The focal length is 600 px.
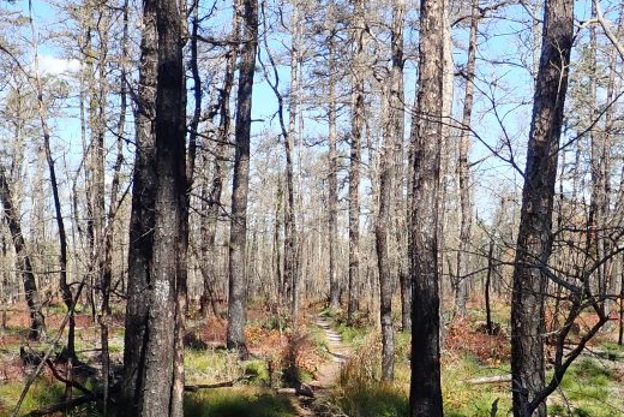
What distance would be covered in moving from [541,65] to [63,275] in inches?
249

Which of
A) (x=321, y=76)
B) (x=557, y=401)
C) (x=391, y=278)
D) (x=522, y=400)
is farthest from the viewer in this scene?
(x=321, y=76)

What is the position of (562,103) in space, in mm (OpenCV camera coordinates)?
(2145, -869, 5651)

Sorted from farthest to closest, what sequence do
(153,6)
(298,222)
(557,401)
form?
(298,222)
(557,401)
(153,6)

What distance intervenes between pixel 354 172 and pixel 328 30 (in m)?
5.21

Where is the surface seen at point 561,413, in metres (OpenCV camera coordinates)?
(3.98, 3.34, 9.78)

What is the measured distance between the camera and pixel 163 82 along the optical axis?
5.13 meters

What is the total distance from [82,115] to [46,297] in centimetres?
1439

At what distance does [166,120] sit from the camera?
514 centimetres

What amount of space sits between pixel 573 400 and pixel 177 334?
28.3ft

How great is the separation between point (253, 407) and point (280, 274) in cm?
2130

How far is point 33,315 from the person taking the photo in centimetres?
943

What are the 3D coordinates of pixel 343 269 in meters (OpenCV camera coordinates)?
(2.70, 5.62, 53.99)

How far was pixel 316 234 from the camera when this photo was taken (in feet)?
163

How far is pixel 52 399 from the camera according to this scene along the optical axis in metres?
9.11

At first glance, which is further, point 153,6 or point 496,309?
point 496,309

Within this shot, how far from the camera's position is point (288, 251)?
23208 mm

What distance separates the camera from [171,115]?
5158 millimetres

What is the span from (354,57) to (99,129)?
307 inches

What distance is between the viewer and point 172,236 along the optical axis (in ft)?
16.4

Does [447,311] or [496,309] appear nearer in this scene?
[447,311]

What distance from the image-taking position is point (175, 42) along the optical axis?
16.9 ft

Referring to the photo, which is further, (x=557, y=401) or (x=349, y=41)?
(x=349, y=41)
